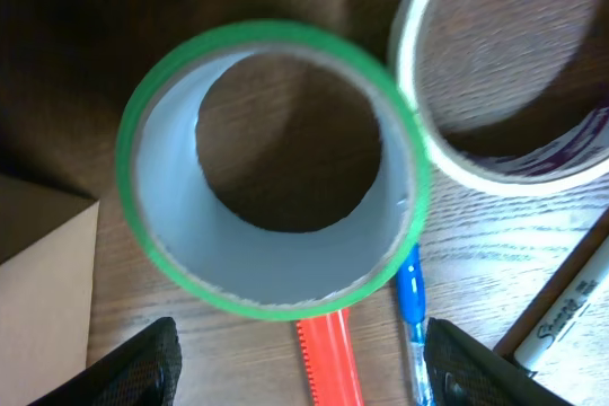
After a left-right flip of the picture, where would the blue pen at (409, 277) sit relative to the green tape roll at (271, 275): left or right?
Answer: left
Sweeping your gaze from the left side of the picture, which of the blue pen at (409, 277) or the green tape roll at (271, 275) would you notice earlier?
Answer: the green tape roll
